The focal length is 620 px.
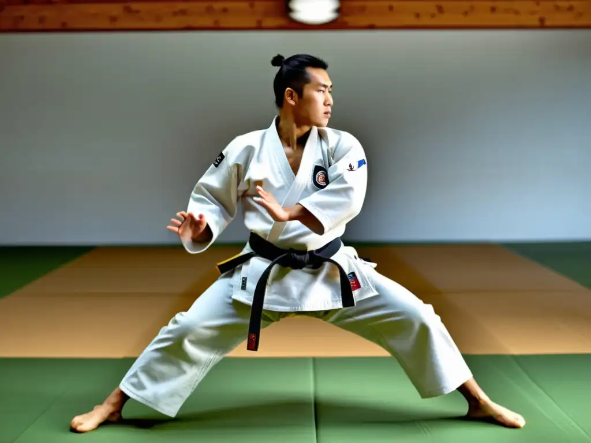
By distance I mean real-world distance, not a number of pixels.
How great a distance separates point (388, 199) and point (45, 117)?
343cm

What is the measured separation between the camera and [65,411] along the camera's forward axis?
2209mm

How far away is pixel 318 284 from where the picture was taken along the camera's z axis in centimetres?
202

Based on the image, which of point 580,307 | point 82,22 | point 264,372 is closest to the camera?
point 264,372

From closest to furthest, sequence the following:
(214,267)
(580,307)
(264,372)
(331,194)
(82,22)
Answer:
(331,194)
(264,372)
(580,307)
(214,267)
(82,22)

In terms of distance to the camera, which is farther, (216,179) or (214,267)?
(214,267)

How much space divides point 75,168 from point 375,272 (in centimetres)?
470

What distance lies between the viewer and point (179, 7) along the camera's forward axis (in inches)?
229

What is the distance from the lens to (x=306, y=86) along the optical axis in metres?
2.06

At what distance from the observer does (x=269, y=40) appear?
19.2ft

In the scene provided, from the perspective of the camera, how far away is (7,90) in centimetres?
594

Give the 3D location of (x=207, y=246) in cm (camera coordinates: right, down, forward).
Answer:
(-30, 8, 210)

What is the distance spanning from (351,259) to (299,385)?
2.21 ft

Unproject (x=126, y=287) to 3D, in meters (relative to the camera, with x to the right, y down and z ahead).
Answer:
(-1.17, 0.46, 4.26)

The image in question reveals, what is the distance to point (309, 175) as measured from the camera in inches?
80.0

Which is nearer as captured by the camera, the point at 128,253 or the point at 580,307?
the point at 580,307

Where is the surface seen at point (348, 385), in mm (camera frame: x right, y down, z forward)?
(213, 655, 2459)

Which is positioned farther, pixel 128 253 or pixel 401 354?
pixel 128 253

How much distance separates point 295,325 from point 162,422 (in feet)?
4.51

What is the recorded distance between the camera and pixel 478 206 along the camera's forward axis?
6.05m

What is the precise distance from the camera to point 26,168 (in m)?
6.05

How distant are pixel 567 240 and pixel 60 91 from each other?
5.15 meters

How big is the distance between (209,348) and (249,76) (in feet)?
14.1
